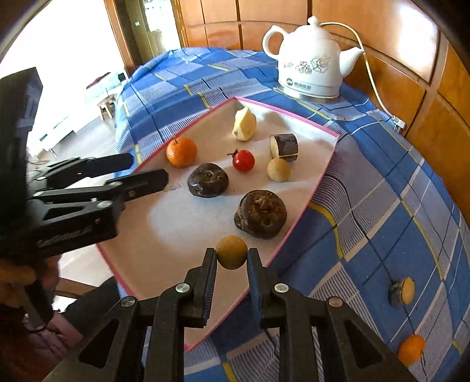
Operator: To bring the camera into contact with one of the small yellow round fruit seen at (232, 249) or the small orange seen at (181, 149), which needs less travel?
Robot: the small yellow round fruit
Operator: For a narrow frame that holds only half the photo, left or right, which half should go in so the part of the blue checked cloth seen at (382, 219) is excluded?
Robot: left
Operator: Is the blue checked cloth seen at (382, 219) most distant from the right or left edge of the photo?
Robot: left
